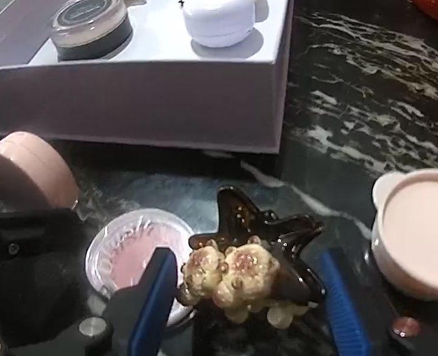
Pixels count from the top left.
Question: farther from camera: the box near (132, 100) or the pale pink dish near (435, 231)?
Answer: box

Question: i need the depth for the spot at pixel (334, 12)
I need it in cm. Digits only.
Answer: 27.0

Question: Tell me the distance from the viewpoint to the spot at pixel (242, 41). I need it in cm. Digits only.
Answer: 24.8

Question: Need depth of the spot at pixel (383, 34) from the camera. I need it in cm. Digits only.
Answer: 24.7

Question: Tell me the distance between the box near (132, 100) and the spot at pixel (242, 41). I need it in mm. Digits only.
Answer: 108

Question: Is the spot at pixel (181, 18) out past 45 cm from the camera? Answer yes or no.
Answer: no

